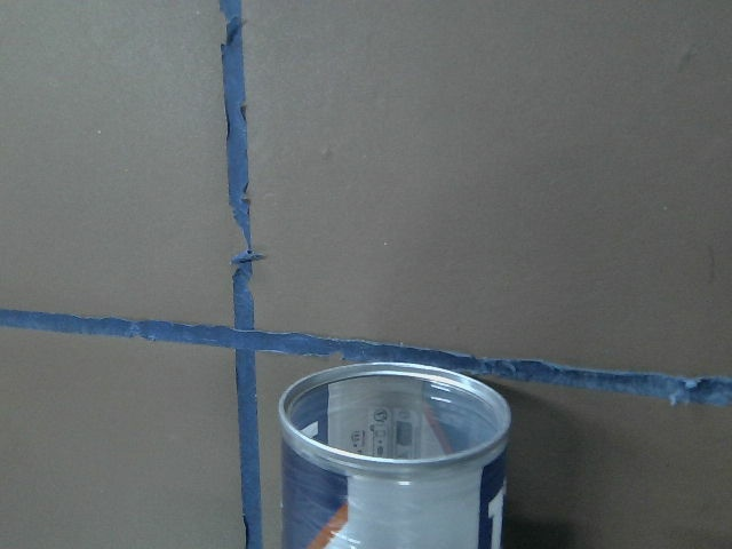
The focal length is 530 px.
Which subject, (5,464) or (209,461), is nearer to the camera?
(209,461)

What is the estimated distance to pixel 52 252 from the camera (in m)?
0.269

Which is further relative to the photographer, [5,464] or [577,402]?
[5,464]

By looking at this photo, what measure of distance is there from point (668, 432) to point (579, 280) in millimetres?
60

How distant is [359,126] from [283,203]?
0.045 metres

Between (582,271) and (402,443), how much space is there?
0.097 metres

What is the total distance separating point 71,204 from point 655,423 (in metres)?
0.270

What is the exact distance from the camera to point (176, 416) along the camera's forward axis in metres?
0.257

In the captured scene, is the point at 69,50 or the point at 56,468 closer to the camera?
the point at 69,50

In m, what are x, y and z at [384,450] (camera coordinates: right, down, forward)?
(0.008, 0.071, 0.219)

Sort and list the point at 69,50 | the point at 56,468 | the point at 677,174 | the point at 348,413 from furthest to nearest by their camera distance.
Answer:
the point at 56,468 → the point at 69,50 → the point at 348,413 → the point at 677,174

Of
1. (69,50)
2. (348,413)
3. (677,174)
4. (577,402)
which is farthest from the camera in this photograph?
(69,50)

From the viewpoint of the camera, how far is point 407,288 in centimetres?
20.7

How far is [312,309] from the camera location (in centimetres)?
22.3

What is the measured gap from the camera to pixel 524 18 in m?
0.179

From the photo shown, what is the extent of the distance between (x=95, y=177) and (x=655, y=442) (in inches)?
10.24

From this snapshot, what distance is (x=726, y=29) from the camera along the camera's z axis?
0.160m

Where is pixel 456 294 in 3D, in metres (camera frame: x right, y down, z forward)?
(0.034, 0.006, 0.200)

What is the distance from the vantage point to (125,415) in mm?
268

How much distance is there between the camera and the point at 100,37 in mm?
239

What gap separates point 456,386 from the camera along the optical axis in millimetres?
200

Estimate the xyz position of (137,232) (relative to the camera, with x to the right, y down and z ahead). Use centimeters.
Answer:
(-10.7, -2.1, 24.8)
